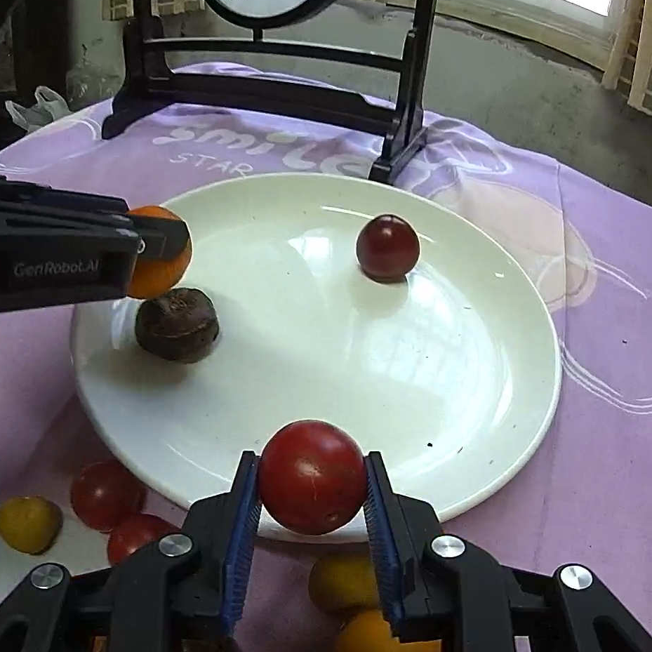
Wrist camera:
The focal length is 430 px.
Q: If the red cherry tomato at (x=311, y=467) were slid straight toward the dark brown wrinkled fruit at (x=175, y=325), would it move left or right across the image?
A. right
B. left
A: B
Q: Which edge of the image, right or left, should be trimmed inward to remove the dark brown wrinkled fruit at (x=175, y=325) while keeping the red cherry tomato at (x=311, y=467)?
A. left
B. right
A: A
